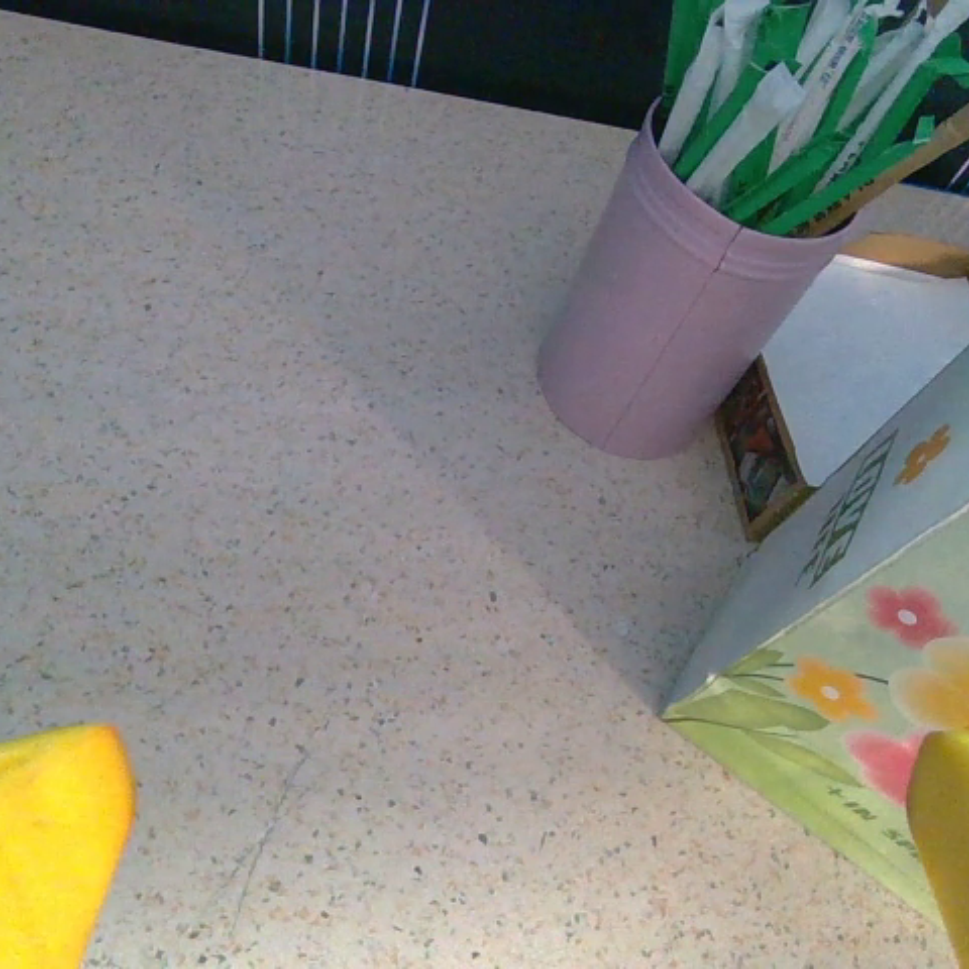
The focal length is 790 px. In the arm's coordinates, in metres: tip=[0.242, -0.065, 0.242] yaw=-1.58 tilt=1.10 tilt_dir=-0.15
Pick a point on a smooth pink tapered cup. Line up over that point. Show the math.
Smooth pink tapered cup: pixel (679, 291)
Spot straight below the gripper: (336, 938)
Gap right in the picture ~ 0.103 m
Gap up in the picture ~ 0.238 m
Picture right, in the arm's axes = (cos(yaw), sin(yaw)) = (cos(-1.58), sin(-1.58)) = (-0.009, -1.000)
Picture up, in the arm's axes = (-sin(yaw), cos(yaw)) = (1.000, -0.009)
Move = gap right * picture right + gap up * picture up = 0.103 * (-0.009, -1.000) + 0.238 * (1.000, -0.009) = (0.237, -0.105) m
Goal = tip + move = (0.242, -0.065) + (0.237, -0.105) = (0.479, -0.170) m
Length of the move = sqrt(0.237**2 + (-0.105)**2) = 0.259 m
Lined up to begin with (within 0.02 m)? 0.259 >= 0.02, so no
